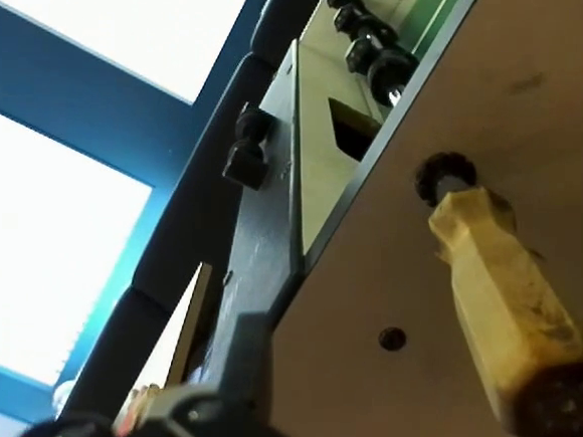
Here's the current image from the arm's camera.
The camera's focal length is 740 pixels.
(1) camera to the spot at pixel (174,207) distance pls
Solution: Approx. 3.24 m
(2) Distance to the spot at pixel (24,331) exceeds distance to the spot at pixel (240,416) by how much?
Solution: Approx. 4.32 m
(3) what is distance of the handle located at (521,313) to the camera
Solution: Approx. 0.19 m
(4) Taking the spot at pixel (319,46) as the reference, how far behind it is the spot at pixel (128,217) in depth?
Solution: Approx. 3.19 m
(5) farther from camera: the spot at pixel (261,29) or the spot at pixel (443,354)?
Solution: The spot at pixel (261,29)
(6) How distant is the spot at pixel (240,416) from the handle located at (521,313)?
Solution: Approx. 0.11 m
